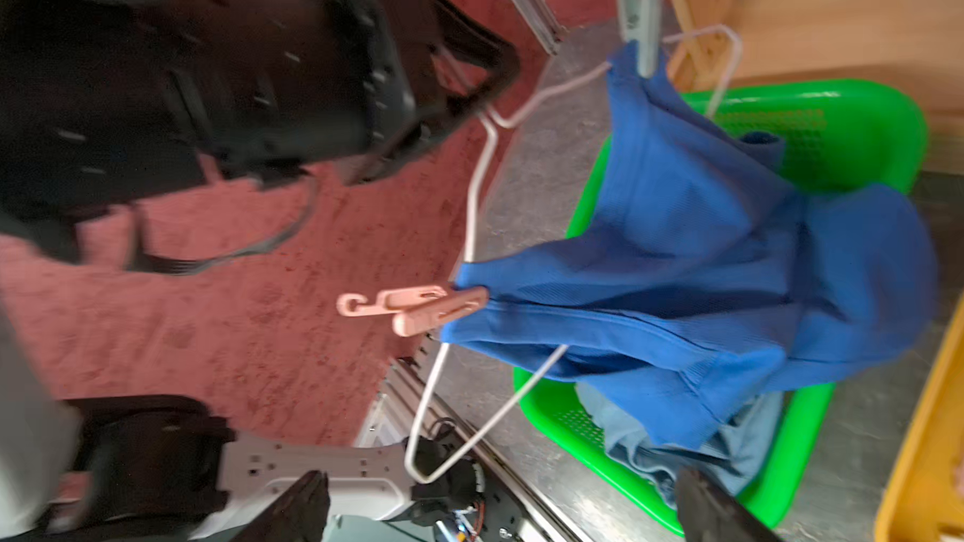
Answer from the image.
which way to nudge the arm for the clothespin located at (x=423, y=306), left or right For the clothespin located at (x=423, y=306), it's left.
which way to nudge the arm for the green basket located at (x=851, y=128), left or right For the green basket located at (x=851, y=128), it's right.
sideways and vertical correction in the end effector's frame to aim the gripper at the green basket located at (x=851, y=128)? The gripper should go 30.3 cm to the right and 6.4 cm up.
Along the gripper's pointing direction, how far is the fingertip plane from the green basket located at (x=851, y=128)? Still 27.4 cm.
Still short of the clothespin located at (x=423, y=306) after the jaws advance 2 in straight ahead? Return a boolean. true
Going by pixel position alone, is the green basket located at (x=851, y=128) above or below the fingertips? The green basket located at (x=851, y=128) appears above the fingertips in the photo.
